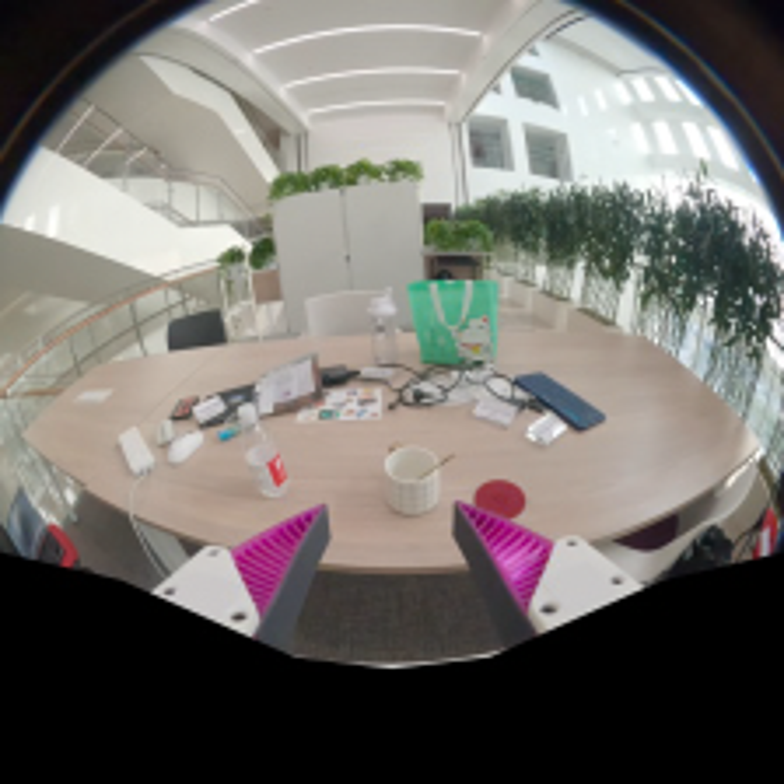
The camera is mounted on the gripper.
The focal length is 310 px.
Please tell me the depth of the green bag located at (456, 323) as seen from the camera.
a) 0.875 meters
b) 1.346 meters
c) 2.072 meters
a) 0.875 meters
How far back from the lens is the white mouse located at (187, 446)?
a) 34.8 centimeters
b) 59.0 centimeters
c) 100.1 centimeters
b) 59.0 centimeters
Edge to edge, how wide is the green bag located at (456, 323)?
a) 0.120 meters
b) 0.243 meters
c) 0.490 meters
b) 0.243 meters
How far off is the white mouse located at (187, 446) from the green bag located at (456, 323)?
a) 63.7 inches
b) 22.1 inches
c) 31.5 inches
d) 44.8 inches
c) 31.5 inches
